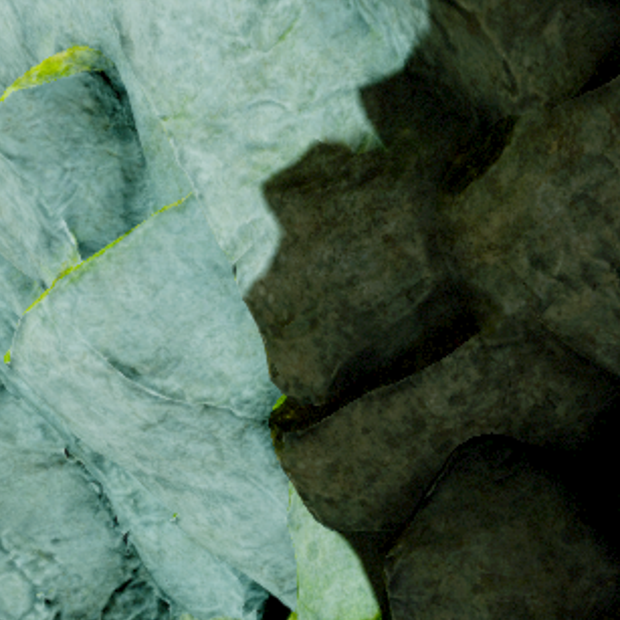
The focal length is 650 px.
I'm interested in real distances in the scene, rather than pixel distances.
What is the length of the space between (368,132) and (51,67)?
2.80m

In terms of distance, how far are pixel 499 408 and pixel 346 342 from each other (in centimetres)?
80

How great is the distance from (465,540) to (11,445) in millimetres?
4759

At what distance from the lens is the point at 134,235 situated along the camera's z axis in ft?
14.7

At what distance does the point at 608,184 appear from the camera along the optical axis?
7.69 ft

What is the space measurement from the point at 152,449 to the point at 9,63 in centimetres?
334

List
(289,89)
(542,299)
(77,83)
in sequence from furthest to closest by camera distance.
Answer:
(77,83) → (289,89) → (542,299)

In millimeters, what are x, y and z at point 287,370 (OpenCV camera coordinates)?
(-91, 313, 3291)

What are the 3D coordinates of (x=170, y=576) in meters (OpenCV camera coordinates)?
(-1.29, 2.56, 6.32)

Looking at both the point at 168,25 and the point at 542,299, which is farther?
the point at 168,25

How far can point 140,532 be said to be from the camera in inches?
249

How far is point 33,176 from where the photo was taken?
15.9 feet

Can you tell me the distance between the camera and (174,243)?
4.49 meters

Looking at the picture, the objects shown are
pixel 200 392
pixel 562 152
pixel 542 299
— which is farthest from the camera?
pixel 200 392

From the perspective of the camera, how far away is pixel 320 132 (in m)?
3.05

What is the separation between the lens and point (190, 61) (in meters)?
3.21

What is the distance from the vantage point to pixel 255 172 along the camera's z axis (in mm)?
3151

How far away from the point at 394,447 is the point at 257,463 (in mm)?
1838

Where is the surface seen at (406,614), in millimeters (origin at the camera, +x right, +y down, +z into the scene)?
(499, 1558, 3161)

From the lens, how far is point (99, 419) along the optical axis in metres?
4.93

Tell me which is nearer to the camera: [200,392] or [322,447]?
[322,447]

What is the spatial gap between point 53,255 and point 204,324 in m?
1.45

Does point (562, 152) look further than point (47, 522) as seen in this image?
No
